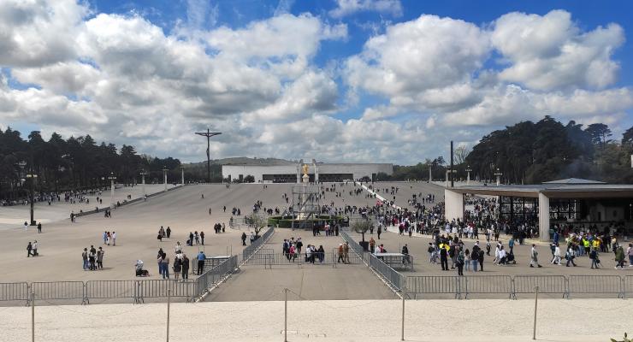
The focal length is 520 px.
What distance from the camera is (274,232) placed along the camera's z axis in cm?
4184

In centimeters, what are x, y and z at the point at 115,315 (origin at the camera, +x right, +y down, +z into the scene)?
(-523, 374, 1361)

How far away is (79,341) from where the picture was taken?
11234 millimetres

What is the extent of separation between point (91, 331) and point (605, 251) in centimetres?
2527

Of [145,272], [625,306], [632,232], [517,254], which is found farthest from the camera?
[632,232]

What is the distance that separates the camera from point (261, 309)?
1410 centimetres

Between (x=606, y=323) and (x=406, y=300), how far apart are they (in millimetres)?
5045

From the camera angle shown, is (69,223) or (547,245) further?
(69,223)

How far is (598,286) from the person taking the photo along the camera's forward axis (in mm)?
16828

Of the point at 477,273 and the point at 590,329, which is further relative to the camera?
the point at 477,273

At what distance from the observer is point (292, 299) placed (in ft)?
50.8

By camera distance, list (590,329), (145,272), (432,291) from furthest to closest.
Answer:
1. (145,272)
2. (432,291)
3. (590,329)

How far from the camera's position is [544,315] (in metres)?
13.1

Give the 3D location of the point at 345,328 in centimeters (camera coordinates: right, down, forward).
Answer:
(66, 362, 1202)

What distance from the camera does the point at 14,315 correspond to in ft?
44.7

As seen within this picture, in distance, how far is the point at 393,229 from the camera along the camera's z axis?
146 ft

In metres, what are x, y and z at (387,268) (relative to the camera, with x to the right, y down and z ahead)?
(2.40, 3.30, 17.78)

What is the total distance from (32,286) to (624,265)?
22.8 metres

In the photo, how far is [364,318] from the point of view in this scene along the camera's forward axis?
42.5ft

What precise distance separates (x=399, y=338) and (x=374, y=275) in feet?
28.2

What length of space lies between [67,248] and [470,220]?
30516mm

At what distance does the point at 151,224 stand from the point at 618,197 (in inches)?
1532

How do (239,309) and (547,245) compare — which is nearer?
(239,309)
